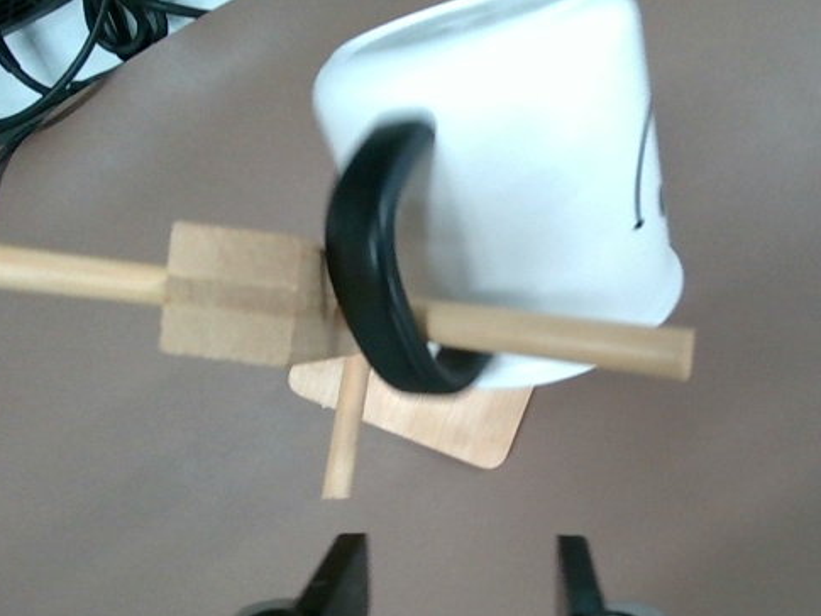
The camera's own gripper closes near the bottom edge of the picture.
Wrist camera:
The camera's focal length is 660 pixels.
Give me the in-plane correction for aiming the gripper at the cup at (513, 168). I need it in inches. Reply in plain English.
0.5 in right and 4.1 in up, then it's aligned.
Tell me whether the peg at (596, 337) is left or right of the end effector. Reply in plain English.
Going by the photo, right.
